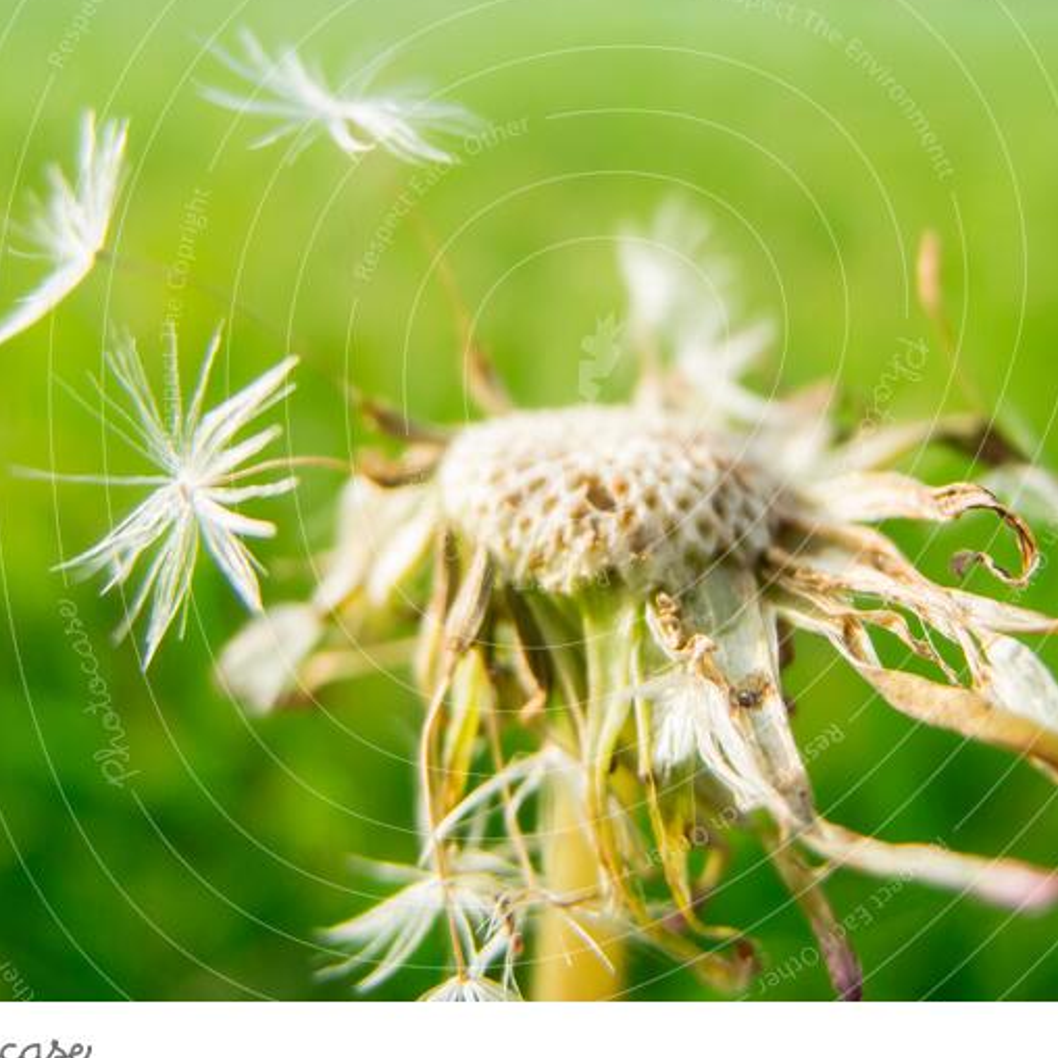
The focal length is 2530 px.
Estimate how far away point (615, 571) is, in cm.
8.7
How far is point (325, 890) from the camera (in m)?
0.113
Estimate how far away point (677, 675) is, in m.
0.087
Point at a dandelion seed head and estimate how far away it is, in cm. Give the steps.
Position in the image: (605, 494)
Edge pixels: (438, 482), (771, 507)
Span in pixels = sqrt((771 - 438)^2 + (507 - 482)^2) = 334 px
True span: about 1.2 cm
Depth = focal length * true span / span in pixels = 2530 * 1.2 / 334 = 9.1 cm
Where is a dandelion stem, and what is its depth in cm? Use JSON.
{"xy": [559, 927], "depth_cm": 9.6}
